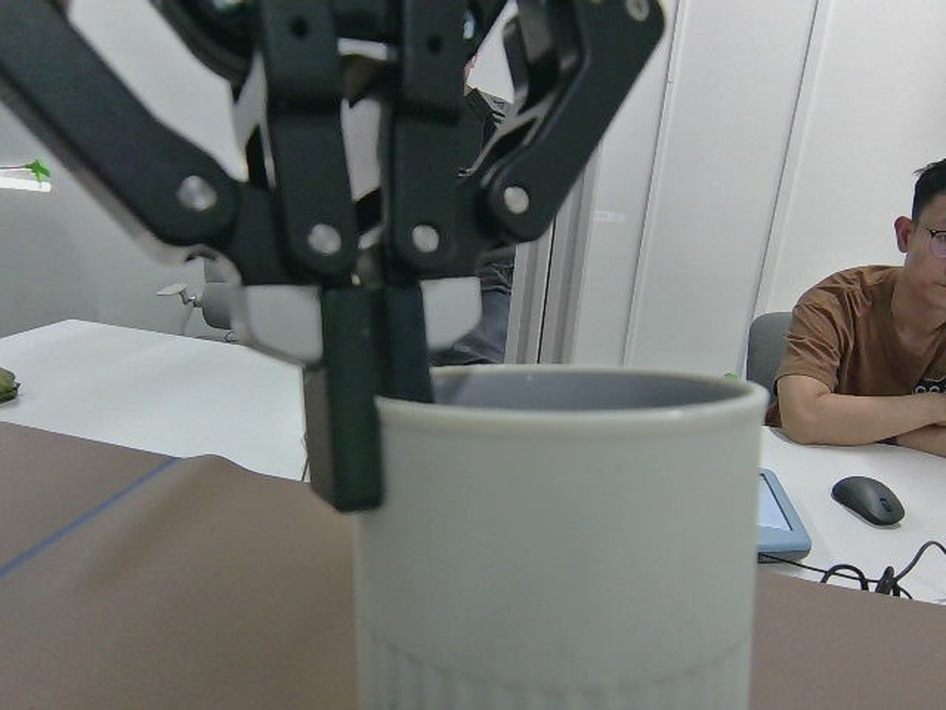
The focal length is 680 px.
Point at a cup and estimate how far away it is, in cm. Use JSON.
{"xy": [556, 550], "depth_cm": 10.4}
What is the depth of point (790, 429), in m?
1.24
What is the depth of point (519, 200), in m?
0.13
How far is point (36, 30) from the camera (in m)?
0.10
